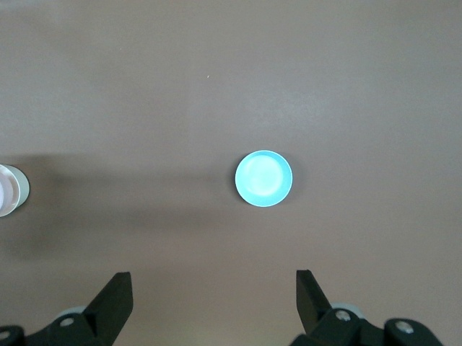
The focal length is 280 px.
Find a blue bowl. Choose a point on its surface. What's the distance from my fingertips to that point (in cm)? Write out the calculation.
Where the fingertips would meet: pixel (214, 275), depth ~ 16.4 cm
Blue bowl: pixel (263, 179), depth ~ 62.2 cm
Forward = object depth - fingertip depth = 62.2 - 16.4 = 45.8 cm
Right of the fingertips ~ 7.8 cm
Down from the fingertips ~ -4.9 cm
Distance = sqrt(forward**2 + right**2 + down**2) = sqrt(45.8**2 + 7.8**2 + (-4.9)**2) = 46.7 cm
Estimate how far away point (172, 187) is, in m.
0.638
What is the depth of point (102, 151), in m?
0.632
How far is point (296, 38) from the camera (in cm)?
58.8
